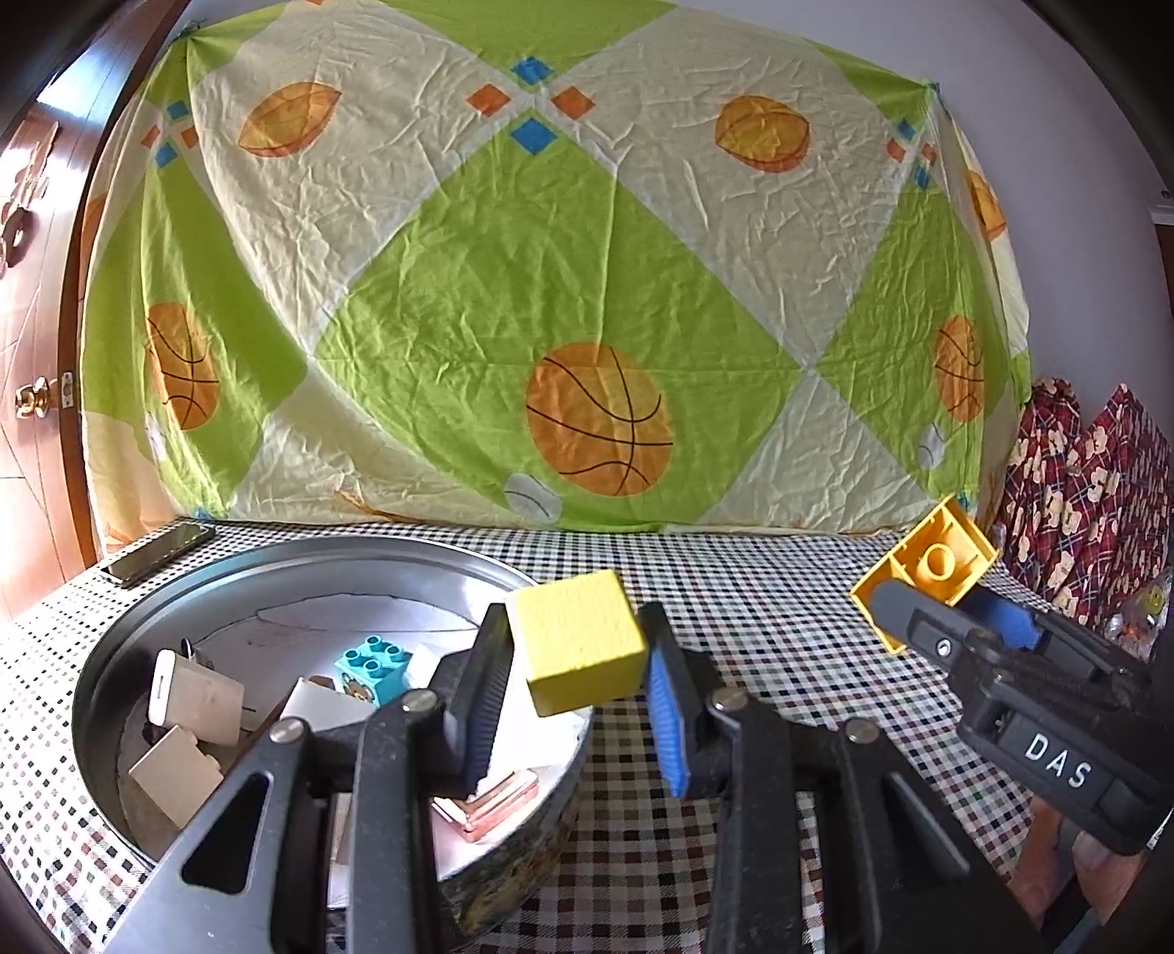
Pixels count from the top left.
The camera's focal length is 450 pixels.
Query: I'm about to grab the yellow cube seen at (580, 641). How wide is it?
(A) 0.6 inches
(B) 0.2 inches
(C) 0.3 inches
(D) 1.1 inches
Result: (D)
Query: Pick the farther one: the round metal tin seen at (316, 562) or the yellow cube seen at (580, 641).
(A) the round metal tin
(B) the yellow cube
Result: (A)
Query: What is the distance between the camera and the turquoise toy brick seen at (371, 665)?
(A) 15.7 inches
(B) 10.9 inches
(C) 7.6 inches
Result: (C)
